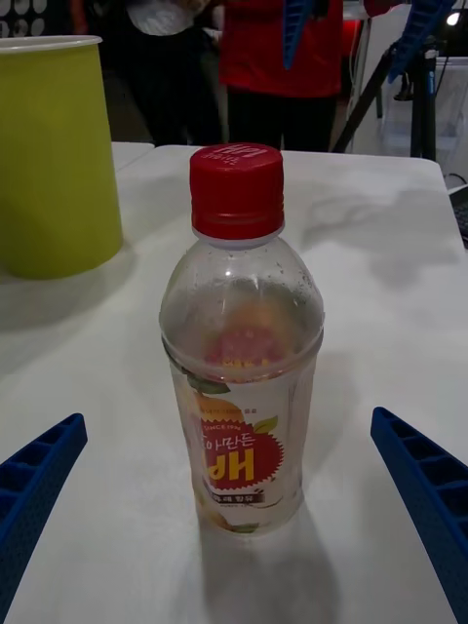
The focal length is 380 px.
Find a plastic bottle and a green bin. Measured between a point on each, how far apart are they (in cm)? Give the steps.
Plastic bottle: pixel (242, 342), depth ~ 13.4 cm
Green bin: pixel (50, 156), depth ~ 37.4 cm
Gap across the image ~ 24.7 cm
Depth gap = 37.4 - 13.4 = 24.0 cm
Total distance = sqrt(gap across the image**2 + depth gap**2) = sqrt(24.7**2 + 24.0**2) = 34.4 cm
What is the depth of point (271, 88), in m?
1.182
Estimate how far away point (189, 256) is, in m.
0.140
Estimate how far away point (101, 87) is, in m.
0.402
